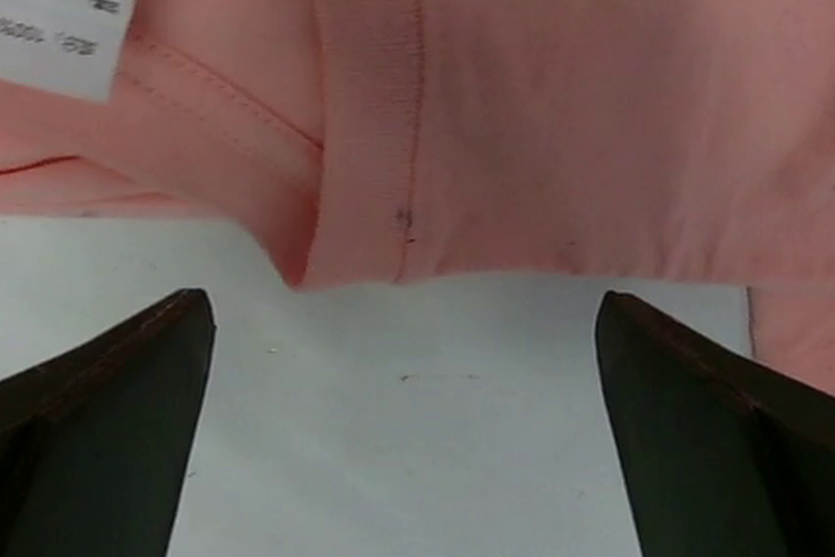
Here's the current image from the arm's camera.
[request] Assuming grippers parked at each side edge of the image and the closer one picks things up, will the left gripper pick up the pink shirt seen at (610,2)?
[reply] no
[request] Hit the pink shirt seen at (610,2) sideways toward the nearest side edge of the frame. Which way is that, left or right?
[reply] right
